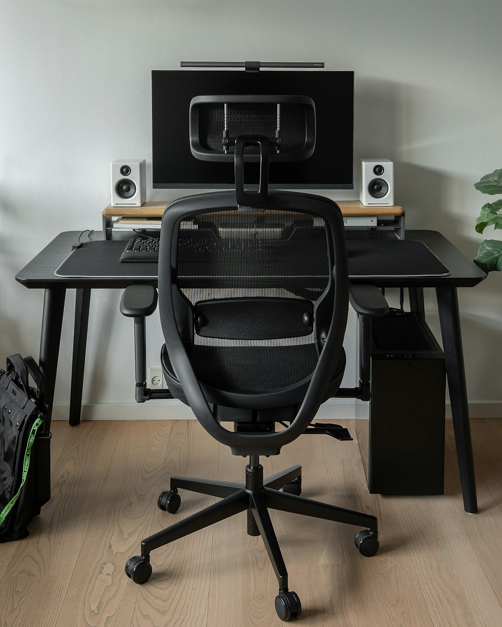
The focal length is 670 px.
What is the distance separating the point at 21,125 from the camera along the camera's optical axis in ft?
8.39

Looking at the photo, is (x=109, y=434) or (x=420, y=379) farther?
(x=109, y=434)

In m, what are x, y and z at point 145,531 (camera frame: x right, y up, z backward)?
(-0.32, -0.66, -2.05)

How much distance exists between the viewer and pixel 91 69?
251 cm

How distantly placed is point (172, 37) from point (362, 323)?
1377mm

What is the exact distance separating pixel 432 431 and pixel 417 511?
10.2 inches

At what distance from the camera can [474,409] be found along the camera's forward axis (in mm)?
2836

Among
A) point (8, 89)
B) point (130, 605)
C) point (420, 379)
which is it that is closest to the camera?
point (130, 605)

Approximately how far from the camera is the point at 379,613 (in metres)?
1.70

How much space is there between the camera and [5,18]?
2.46m

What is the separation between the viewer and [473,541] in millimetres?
1993

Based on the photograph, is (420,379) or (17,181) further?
(17,181)

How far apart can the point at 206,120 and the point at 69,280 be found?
27.2 inches

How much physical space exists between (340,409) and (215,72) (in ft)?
4.71

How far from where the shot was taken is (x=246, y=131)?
2195 mm

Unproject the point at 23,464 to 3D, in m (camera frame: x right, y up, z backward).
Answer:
(-0.67, -0.44, -1.97)

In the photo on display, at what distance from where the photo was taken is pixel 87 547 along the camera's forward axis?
1968 millimetres

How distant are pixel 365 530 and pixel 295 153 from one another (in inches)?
42.5

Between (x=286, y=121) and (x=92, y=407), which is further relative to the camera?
(x=92, y=407)

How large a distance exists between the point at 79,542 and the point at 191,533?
34cm

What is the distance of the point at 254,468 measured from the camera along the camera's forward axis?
191 centimetres

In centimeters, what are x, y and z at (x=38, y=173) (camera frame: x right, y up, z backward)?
(-83, 54, -261)

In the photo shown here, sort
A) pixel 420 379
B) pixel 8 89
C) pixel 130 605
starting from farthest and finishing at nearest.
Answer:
pixel 8 89
pixel 420 379
pixel 130 605
